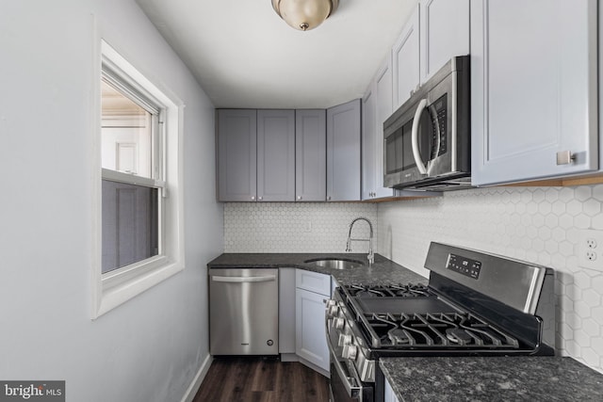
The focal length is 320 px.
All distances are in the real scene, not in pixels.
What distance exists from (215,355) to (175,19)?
2631mm

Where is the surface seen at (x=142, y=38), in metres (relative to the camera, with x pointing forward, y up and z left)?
(1.60, 0.81, 0.79)

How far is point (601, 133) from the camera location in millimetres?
634

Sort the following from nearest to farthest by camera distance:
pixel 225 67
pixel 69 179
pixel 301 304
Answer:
pixel 69 179
pixel 225 67
pixel 301 304

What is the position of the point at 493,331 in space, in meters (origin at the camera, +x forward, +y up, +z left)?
(1.22, -0.50, -0.73)

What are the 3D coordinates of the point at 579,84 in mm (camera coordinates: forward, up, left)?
(664, 241, -573)

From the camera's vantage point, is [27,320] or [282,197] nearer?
[27,320]

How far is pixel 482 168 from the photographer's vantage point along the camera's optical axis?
39.4 inches

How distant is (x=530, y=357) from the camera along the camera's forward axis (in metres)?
1.06

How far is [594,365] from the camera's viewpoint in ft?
3.15

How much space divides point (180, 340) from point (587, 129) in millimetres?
2291

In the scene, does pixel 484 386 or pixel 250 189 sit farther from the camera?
pixel 250 189

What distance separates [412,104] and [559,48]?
723 millimetres

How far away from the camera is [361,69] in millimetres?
2287

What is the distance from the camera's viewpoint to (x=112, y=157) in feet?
5.12

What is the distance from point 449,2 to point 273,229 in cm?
258

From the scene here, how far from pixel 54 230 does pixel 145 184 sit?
34.7 inches

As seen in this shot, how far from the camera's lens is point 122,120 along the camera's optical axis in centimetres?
166

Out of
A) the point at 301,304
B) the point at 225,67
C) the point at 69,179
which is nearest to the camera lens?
the point at 69,179

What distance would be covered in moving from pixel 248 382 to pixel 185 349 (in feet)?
2.12

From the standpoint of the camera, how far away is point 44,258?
3.09 feet

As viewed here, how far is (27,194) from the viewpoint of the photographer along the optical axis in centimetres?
88

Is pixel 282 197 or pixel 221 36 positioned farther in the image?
pixel 282 197
